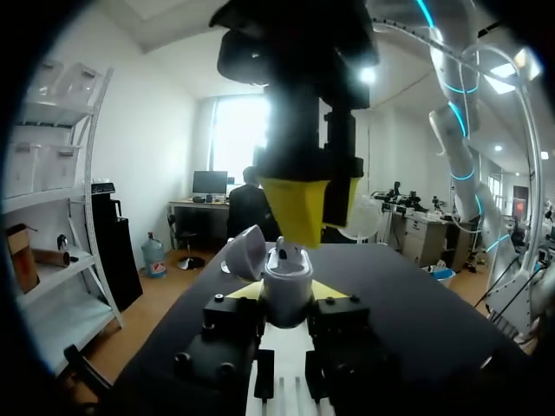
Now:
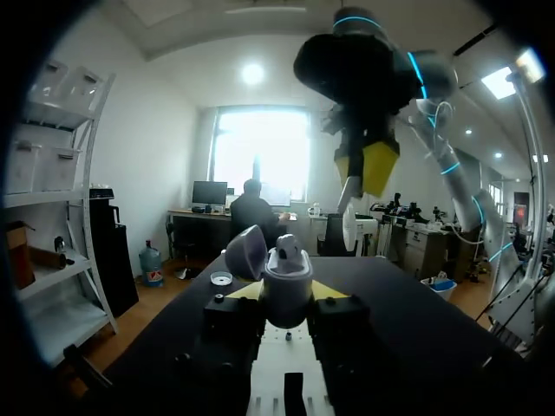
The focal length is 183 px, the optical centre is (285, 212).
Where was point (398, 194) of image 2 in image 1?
[398, 183]
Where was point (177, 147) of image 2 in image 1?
[176, 138]
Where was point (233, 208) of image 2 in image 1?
[233, 198]
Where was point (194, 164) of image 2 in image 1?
[194, 154]
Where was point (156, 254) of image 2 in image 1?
[159, 245]
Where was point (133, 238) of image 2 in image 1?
[136, 231]
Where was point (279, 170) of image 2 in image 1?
hidden
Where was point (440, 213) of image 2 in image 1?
[440, 203]
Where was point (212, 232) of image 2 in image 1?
[213, 221]
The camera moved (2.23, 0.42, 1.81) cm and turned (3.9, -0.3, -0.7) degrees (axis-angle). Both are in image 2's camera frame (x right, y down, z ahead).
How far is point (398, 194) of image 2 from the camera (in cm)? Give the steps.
In image 1: (398, 183)
Lens distortion: too large to triangulate
Estimated depth: about 195.5 cm
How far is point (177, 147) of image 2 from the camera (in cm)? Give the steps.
In image 1: (176, 138)
Lens distortion: too large to triangulate
Estimated depth: about 218.8 cm
